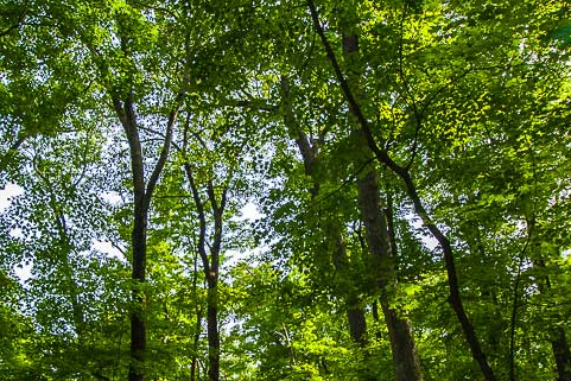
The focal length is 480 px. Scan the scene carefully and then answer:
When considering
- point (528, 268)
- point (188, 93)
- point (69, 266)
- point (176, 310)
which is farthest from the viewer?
point (176, 310)

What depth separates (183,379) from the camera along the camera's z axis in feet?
49.9

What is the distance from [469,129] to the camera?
290 inches

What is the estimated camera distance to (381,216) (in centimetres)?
863

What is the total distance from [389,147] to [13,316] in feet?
28.2

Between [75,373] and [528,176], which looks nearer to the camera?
[528,176]

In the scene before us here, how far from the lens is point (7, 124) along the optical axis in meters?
11.6

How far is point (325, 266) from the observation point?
7.38 metres

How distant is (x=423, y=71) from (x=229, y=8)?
2699mm

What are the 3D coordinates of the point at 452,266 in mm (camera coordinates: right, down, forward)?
(1829, 919, 5608)

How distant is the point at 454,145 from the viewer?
7.66m

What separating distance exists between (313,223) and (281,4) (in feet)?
10.6

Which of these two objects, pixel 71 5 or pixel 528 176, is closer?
pixel 528 176

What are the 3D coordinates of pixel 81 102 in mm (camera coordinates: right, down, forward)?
(-6133, -2490, 14063)

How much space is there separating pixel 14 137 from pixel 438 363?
12.0 meters

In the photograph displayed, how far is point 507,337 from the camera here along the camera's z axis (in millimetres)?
7427

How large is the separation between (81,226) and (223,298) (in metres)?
5.01

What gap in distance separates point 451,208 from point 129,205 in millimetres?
11988

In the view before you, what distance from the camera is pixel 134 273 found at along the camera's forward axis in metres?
12.2

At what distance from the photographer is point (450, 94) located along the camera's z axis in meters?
6.92

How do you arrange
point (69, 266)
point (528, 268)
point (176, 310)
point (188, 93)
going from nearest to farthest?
point (528, 268) → point (188, 93) → point (69, 266) → point (176, 310)

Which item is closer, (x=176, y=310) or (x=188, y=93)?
(x=188, y=93)

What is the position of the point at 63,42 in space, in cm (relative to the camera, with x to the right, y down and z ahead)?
(-580, -370, 1244)
